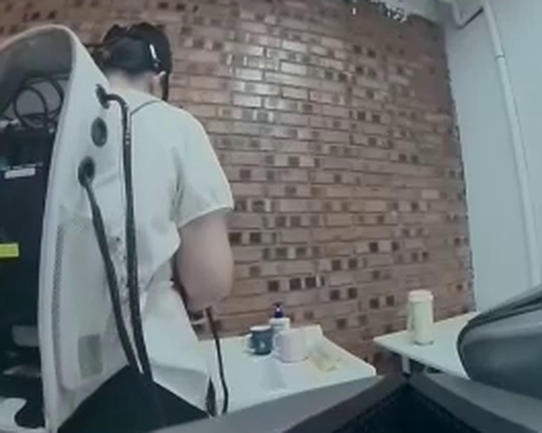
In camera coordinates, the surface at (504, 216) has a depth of 3.7 ft.
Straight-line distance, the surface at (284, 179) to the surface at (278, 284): 1.3 ft.
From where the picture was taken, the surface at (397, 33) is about 4.8 ft away.
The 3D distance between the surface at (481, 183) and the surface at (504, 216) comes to 0.7 ft.
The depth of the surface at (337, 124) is 4.4 ft.
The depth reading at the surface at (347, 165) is 4.3 ft.
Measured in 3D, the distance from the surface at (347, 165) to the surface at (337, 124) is 0.6 ft.
